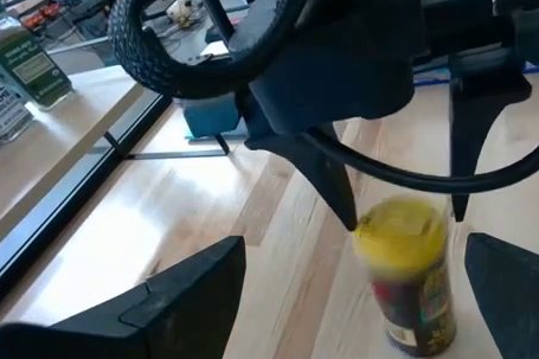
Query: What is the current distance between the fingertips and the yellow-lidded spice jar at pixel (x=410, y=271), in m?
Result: 0.091m
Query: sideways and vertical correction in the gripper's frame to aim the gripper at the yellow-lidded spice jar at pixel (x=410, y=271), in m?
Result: 0.036m right, then 0.049m down
